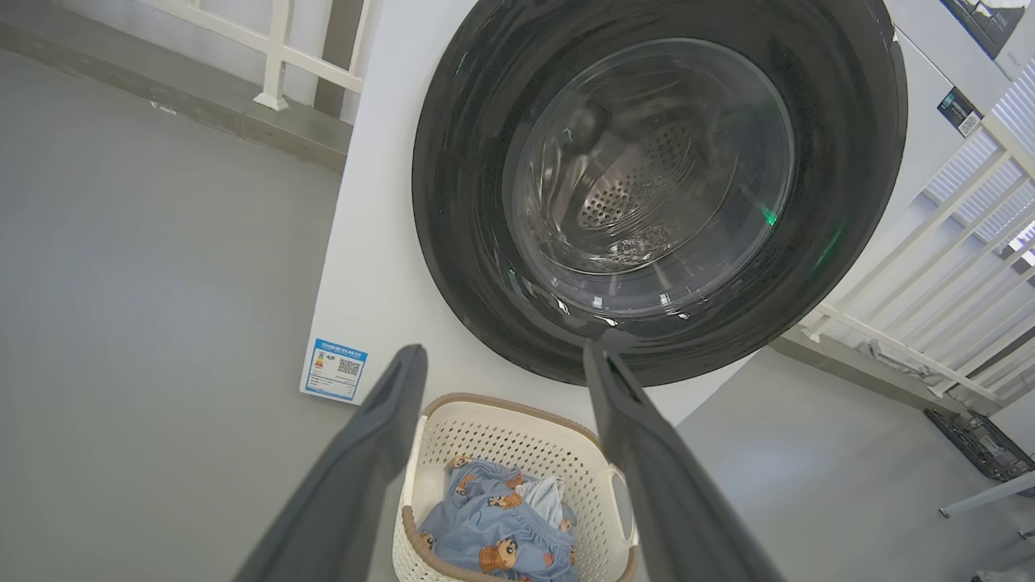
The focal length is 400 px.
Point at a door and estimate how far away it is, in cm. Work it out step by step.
Location: (468, 201)
Endpoints: (412, 193), (890, 193)
Apparent size = 890 - 412 = 478 px
Actual size ≈ 44.4 cm
Distance = focal length · actual size / apparent size = 400 · 44.4 / 478 = 37.2 cm
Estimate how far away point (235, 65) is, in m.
1.057
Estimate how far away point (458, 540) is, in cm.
42.7
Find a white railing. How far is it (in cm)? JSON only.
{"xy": [906, 274], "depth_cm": 142.0}
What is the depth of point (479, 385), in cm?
54.2
